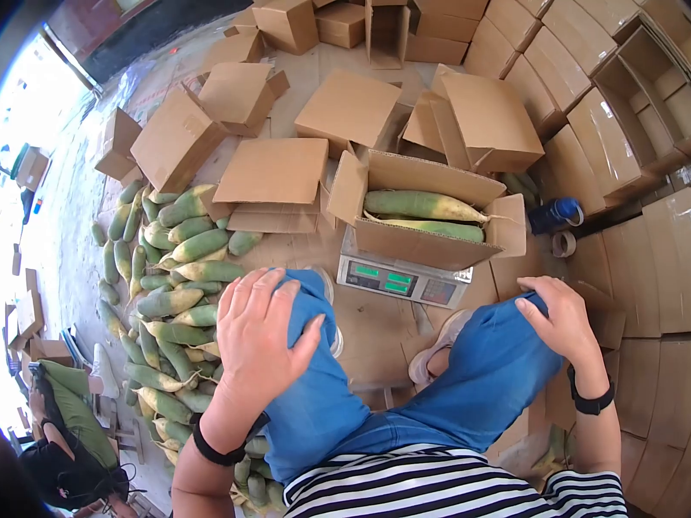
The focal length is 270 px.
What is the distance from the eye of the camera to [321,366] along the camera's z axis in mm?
304

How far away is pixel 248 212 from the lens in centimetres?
69.2

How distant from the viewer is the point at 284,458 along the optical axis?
1.001 ft

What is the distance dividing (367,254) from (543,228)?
64.3 centimetres

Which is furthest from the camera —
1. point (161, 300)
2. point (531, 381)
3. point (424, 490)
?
point (161, 300)

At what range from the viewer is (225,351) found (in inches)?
8.75

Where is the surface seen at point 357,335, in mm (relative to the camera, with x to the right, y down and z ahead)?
(31, 208, 704)

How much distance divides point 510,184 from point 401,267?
0.492 m

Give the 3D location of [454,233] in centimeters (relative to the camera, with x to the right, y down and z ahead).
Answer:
(20.8, -5.0, 47.9)

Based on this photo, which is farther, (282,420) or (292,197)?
(292,197)

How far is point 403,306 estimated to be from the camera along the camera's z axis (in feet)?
2.335

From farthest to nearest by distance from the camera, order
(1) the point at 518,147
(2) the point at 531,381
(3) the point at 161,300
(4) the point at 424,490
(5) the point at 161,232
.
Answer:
(5) the point at 161,232 → (3) the point at 161,300 → (1) the point at 518,147 → (2) the point at 531,381 → (4) the point at 424,490

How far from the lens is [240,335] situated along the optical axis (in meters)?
0.218

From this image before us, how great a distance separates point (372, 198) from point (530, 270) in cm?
62.3

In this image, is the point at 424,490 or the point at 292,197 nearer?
the point at 424,490

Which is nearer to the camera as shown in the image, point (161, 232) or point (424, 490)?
point (424, 490)

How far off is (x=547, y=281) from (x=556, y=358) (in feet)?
0.371

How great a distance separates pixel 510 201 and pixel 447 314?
383 mm

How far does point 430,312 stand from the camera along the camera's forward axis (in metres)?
0.706

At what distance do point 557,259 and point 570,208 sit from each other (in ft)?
0.926

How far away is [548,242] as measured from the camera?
0.735 m

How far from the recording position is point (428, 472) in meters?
0.206

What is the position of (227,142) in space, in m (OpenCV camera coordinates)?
(-0.421, -0.402, 0.801)
